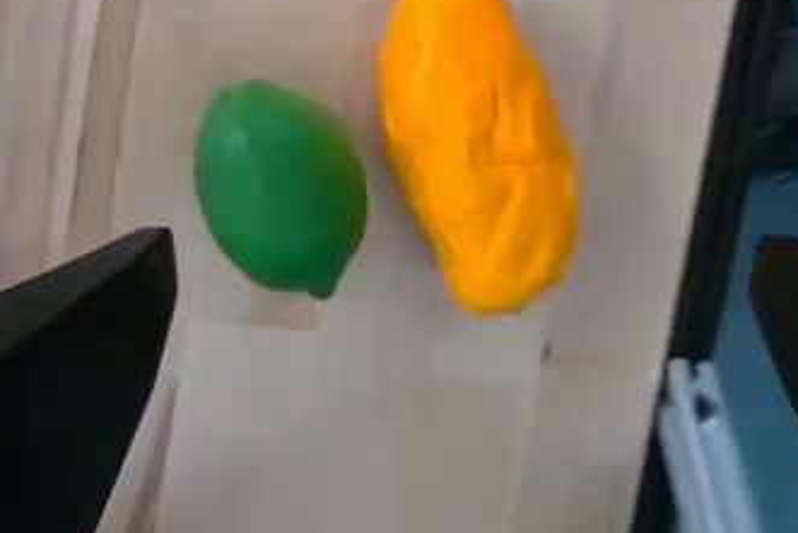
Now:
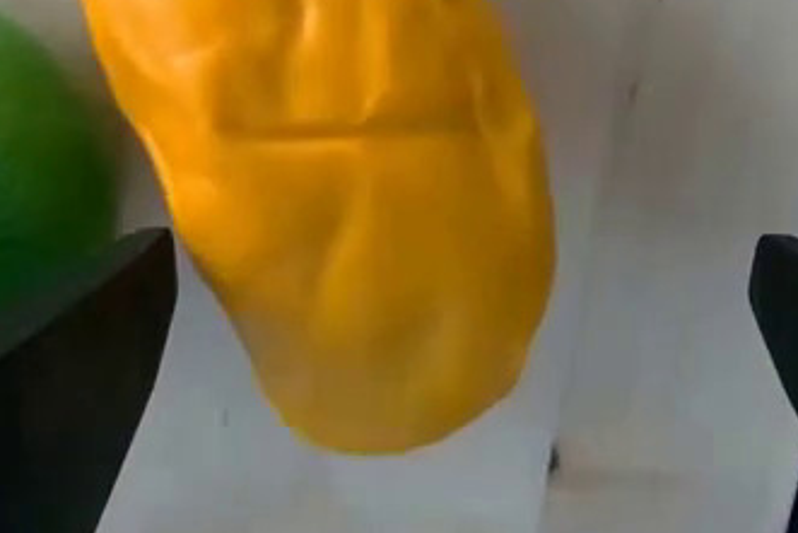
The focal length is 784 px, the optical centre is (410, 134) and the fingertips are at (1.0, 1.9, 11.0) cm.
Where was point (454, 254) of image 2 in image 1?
[558, 216]
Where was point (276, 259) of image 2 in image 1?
[480, 213]
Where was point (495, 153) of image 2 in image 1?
[571, 178]
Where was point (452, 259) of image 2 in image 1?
[557, 218]
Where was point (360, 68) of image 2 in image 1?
[521, 137]
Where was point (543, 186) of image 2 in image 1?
[578, 192]
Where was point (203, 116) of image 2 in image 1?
[461, 153]
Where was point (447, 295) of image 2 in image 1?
[545, 231]
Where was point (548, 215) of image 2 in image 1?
[579, 205]
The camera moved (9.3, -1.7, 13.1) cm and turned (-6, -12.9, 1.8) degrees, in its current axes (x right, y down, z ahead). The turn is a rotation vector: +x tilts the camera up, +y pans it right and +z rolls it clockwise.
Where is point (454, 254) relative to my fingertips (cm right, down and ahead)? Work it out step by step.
Same point in image 1: (558, 216)
Lens distortion: small
With the camera's turn undone = (558, 216) rotated by (6, 12.9, -1.8) degrees = (753, 128)
Disparity in x = 753 - 454 = 299 px
Pixels from centre = 753 - 410 = 343 px
Depth = (focal length * move right - pixels from centre * move ahead) / disparity = (784 * 9.3 - 343 * 13.1) / 299 = (7291.2 - 4493.3) / 299 = 2797.9 / 299 = 9.4 cm
Right of the camera = (x - centre x) * depth / focal length = (454 - 410) * 9.4 / 784 = 0.5 cm
Down from the camera = (y - centre y) * depth / focal length = (254 - 134) * 9.4 / 784 = 1.4 cm
Offset = (right, down, depth) - fingertips = (0.5, 1.4, 9.4) - (1.0, 1.9, 11.0) = (-0.5, -0.5, -1.6) cm
Would closing now pinch that exact spot? yes
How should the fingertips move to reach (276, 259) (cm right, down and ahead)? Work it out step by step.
Same point in image 1: (480, 213)
Lens distortion: small
With the camera's turn undone = (480, 213) rotated by (6, 12.9, -1.8) degrees = (665, 127)
Disparity in x = 665 - 276 = 389 px
Pixels from centre = 665 - 410 = 255 px
Depth = (focal length * move right - pixels from centre * move ahead) / disparity = (784 * 9.3 - 255 * 13.1) / 389 = (7291.2 - 3340.5) / 389 = 3950.7 / 389 = 10.2 cm
Right of the camera = (x - centre x) * depth / focal length = (276 - 410) * 10.2 / 784 = -1.7 cm
Down from the camera = (y - centre y) * depth / focal length = (259 - 134) * 10.2 / 784 = 1.6 cm
Offset = (right, down, depth) - fingertips = (-1.7, 1.6, 10.2) - (1.0, 1.9, 11.0) = (-2.7, -0.3, -0.8) cm
Would closing now pinch that exact spot? maybe
